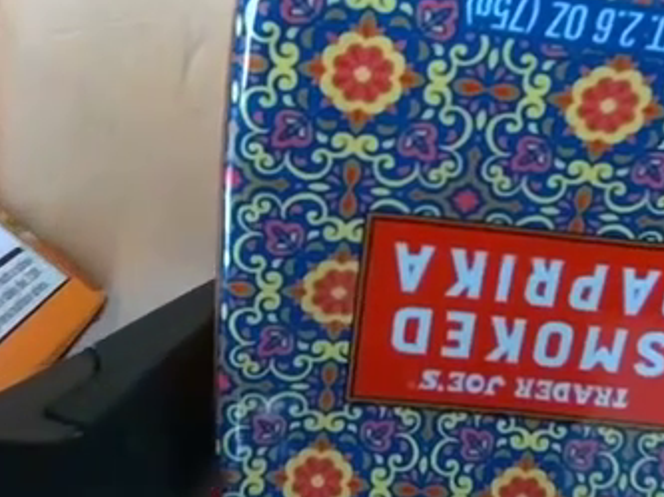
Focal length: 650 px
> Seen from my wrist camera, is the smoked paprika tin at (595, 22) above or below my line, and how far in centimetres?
4.9 cm up
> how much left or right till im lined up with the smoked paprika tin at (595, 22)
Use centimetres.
0.6 cm right
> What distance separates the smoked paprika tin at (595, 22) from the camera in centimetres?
about 5.6 cm
